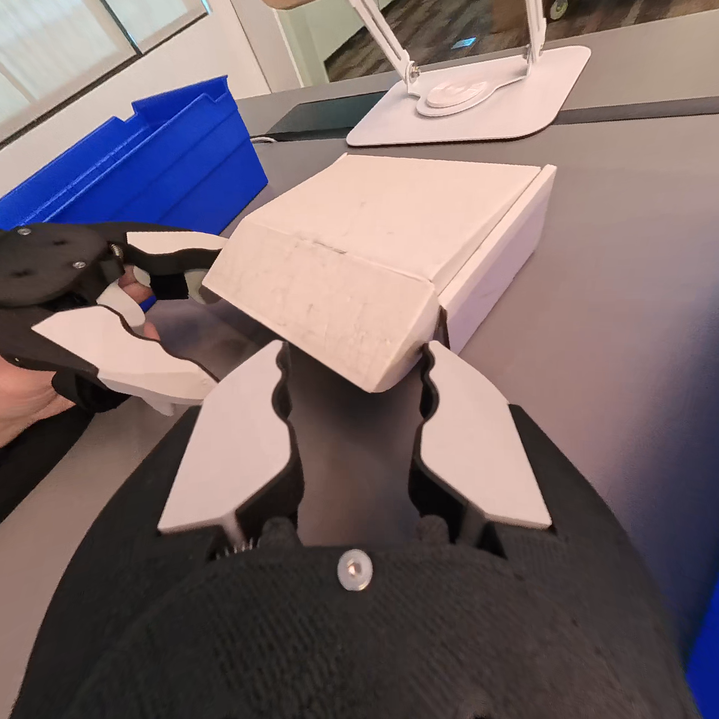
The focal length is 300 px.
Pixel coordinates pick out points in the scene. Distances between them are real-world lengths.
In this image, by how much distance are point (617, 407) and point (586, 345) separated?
0.114 feet

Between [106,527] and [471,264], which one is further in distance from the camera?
[471,264]

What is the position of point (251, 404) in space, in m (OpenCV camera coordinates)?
(-0.033, 0.014, 0.091)

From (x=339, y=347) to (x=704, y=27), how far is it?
445mm

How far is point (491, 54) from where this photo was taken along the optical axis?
14.77 inches

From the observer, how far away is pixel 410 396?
174 mm

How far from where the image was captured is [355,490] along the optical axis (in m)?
0.156

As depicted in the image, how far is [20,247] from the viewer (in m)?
0.161

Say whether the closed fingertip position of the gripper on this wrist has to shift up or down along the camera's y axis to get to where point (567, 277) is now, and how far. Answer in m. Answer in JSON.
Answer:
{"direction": "up", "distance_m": 0.043}

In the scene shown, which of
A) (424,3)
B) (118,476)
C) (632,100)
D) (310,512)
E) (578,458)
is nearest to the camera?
(578,458)

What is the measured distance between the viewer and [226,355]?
0.242 m

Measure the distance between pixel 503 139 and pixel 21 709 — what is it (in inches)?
15.09

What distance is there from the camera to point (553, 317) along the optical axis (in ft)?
0.562

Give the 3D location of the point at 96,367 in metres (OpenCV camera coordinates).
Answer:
(-0.118, 0.004, 0.135)

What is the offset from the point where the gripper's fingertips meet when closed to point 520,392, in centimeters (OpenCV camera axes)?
(8.5, 2.4, 1.1)

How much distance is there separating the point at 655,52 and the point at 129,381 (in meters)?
0.485

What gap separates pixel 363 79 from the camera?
1.552ft

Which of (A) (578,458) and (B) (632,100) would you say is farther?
(B) (632,100)

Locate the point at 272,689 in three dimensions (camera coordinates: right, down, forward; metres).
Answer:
(-0.011, 0.042, 0.039)

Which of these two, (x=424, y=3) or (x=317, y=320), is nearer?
(x=317, y=320)

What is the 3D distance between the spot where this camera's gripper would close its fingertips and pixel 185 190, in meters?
0.287

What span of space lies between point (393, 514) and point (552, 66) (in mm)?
442

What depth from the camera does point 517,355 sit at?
166 millimetres

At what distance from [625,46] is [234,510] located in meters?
0.490

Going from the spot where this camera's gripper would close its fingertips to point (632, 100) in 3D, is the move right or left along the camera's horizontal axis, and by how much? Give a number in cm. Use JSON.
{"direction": "right", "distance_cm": 22.4}

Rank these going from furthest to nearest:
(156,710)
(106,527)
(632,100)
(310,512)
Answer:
(632,100) > (310,512) > (106,527) > (156,710)

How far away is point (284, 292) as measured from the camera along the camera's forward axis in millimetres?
160
